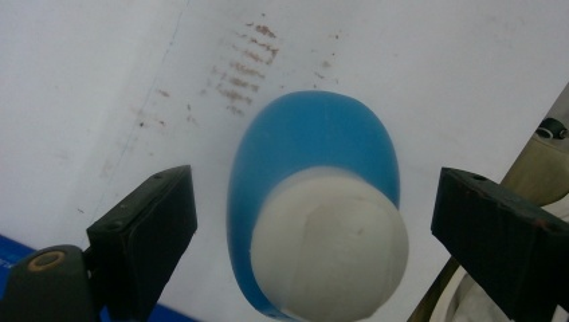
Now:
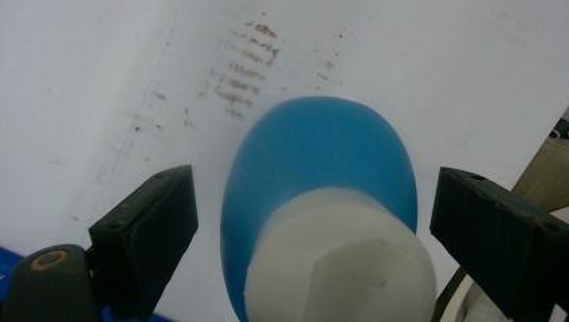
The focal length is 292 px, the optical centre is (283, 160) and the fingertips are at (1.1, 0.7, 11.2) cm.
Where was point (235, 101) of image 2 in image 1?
[236, 98]
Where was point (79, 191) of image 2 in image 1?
[85, 184]
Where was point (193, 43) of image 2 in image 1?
[196, 43]
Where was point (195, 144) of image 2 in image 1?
[197, 139]
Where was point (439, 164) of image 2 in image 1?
[436, 162]
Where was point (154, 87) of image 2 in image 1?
[158, 85]
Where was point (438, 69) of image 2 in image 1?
[429, 68]
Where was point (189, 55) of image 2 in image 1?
[192, 54]
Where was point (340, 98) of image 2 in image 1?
[334, 93]
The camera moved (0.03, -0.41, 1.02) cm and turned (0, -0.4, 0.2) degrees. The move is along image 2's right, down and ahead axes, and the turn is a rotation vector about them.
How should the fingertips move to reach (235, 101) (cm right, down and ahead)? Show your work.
Match in image 1: (236, 98)
Lens distortion: small
With the camera's turn undone = (236, 98) rotated by (0, 0.4, -0.2) degrees = (238, 98)
Disparity in x = 238 - 235 = 3 px, too small to triangulate
Estimated depth ≈ 22.7 cm
Right of the camera = (x - centre x) * depth / focal length = (235 - 283) * 22.7 / 292 = -3.7 cm
Down from the camera = (y - centre y) * depth / focal length = (101 - 160) * 22.7 / 292 = -4.6 cm
From the fingertips = (right, down, depth) - fingertips = (-3.7, -4.6, 22.7) - (1.1, 0.7, 11.2) = (-4.8, -5.3, 11.5) cm
Between the fingers? no
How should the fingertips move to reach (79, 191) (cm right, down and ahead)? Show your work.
Match in image 1: (85, 184)
Lens distortion: small
With the camera's turn undone = (85, 184) rotated by (0, 0.4, -0.2) degrees = (88, 185)
Disparity in x = 88 - 79 = 9 px, too small to triangulate
Estimated depth ≈ 23.5 cm
Right of the camera ≈ -16.6 cm
Down from the camera ≈ 2.5 cm
From the fingertips = (right, down, depth) - fingertips = (-16.6, 2.5, 23.5) - (1.1, 0.7, 11.2) = (-17.7, 1.8, 12.3) cm
Between the fingers? no
